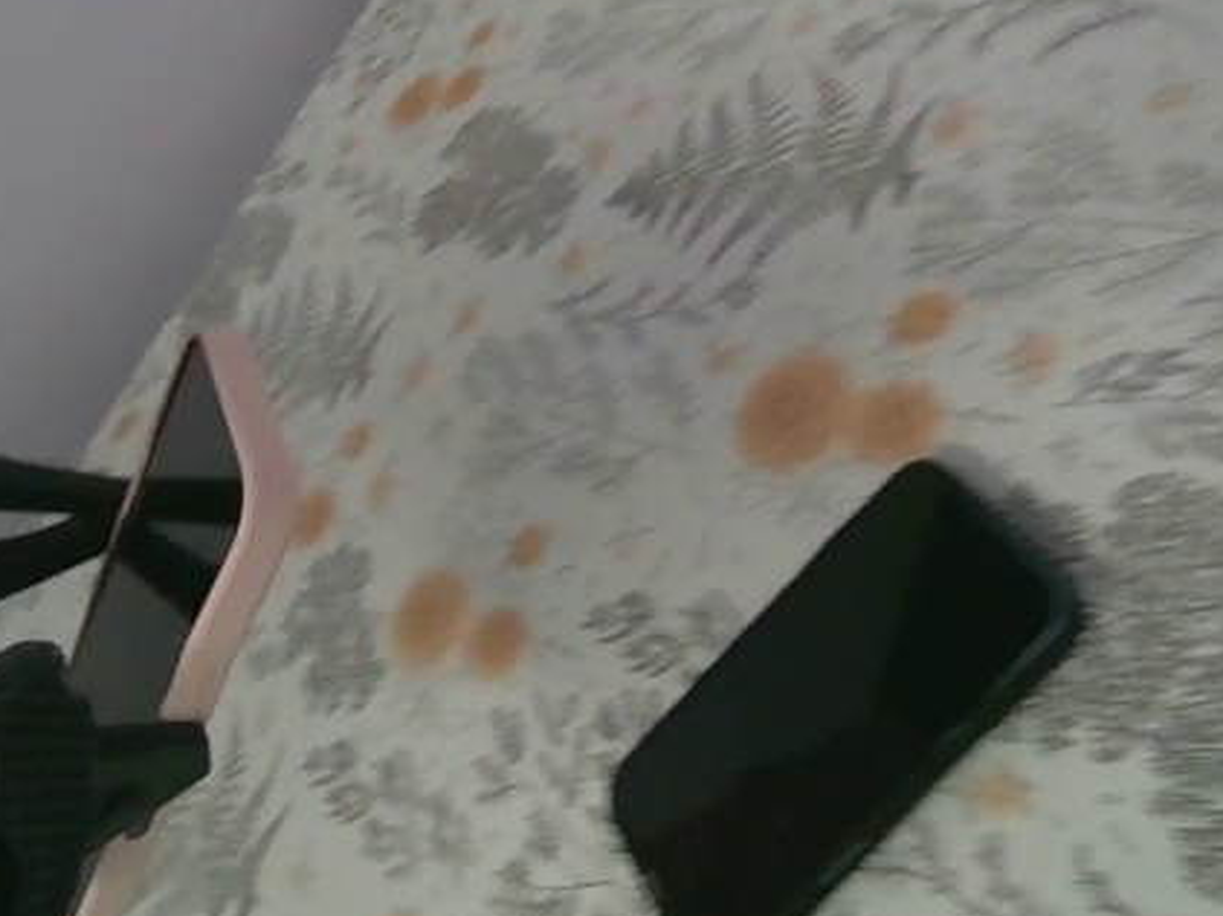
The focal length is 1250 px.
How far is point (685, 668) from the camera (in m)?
0.409
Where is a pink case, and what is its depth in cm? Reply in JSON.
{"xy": [273, 494], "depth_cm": 27.1}
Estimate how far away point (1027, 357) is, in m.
0.392
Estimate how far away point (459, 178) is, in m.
0.644
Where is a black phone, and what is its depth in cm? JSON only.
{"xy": [923, 618], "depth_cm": 35.5}
